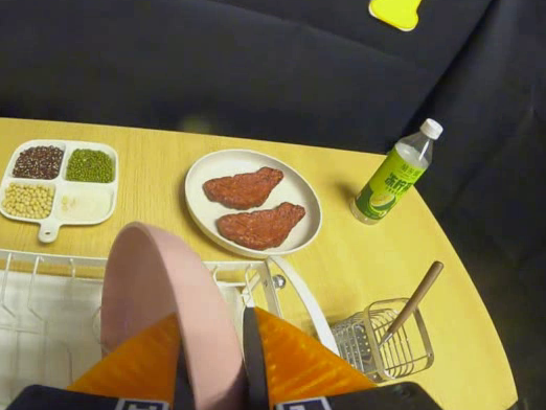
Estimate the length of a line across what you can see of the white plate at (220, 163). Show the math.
Real size ≈ 20.0 cm
Edge pixels: (189, 172), (315, 236)
Size in the image = √((315 - 189)² + (236 - 172)²) = 141 px
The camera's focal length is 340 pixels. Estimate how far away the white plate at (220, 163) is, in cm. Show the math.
Distance = focal length × real size / size in the image = 340 × 20.0 / 141 = 48.2 cm
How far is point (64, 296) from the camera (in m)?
0.30
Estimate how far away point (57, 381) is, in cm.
22.8
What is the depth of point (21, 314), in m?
0.27
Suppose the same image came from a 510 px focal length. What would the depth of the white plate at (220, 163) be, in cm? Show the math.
Distance = focal length × real size / size in the image = 510 × 20.0 / 141 = 72.3 cm
